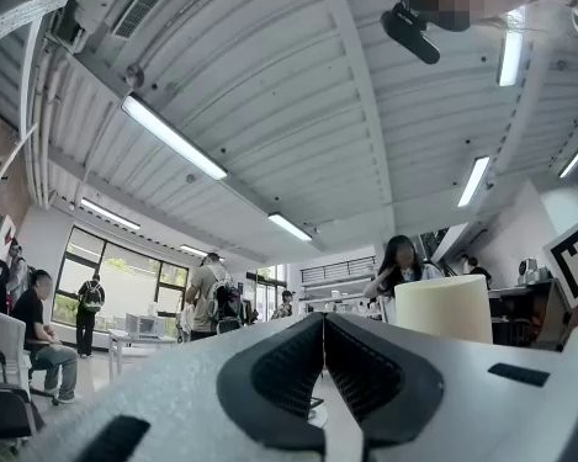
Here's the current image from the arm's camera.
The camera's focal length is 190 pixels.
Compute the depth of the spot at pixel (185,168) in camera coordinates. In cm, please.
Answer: 240.7 cm
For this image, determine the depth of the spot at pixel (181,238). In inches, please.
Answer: 178.9 in
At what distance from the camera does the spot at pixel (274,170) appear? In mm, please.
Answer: 2467 mm
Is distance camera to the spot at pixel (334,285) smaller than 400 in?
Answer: yes
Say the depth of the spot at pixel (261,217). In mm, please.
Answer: 3625 mm
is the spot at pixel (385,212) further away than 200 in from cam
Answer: no
